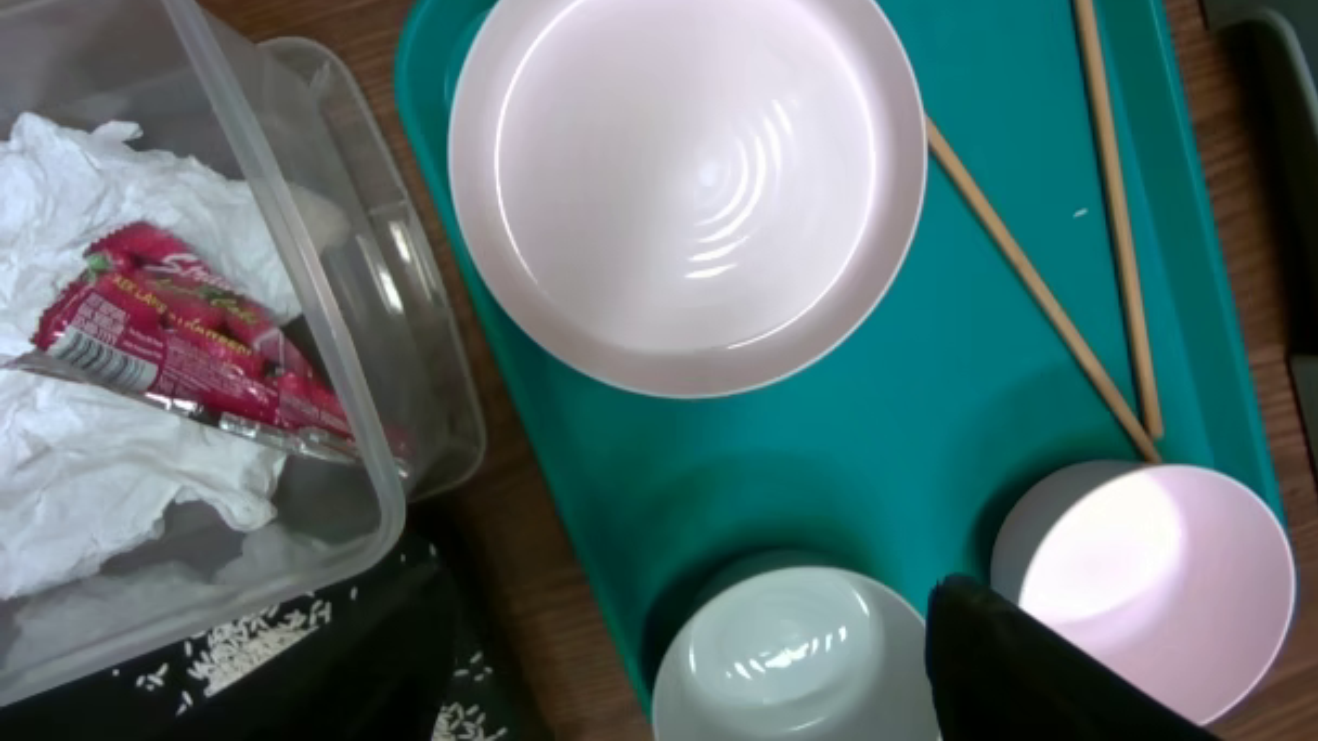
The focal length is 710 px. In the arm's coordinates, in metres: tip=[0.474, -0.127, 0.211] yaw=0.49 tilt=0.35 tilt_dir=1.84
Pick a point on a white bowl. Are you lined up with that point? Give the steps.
White bowl: at (1143, 564)
Going straight down, the gripper lands at: (655, 382)
Error right in the image ≈ 0.230 m
Error up in the image ≈ -0.089 m
Image right, in the arm's axes = (cos(yaw), sin(yaw)) = (cos(0.49), sin(0.49)) = (0.882, 0.471)
Image up, in the arm's axes = (-sin(yaw), cos(yaw)) = (-0.471, 0.882)
Move = error right × image right + error up × image up = 0.230 × (0.882, 0.471) + (-0.089) × (-0.471, 0.882) = (0.245, 0.030) m
Target = tip + move = (0.474, -0.127) + (0.245, 0.030) = (0.719, -0.097) m
Distance to move = √(0.245² + 0.030²) = 0.247 m
Lined up (within 0.02 m)? 0.247 ≥ 0.02, so no
